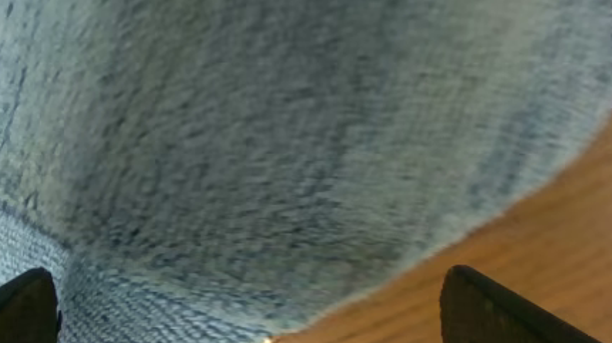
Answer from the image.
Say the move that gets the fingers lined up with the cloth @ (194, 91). For the TCP to aim directly at the cloth, the required in-plane correction is 12 millimeters left and 34 millimeters up.
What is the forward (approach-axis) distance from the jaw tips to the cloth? Projected onto the approach axis, the distance from the fingertips to the cloth comes to 35 millimeters.
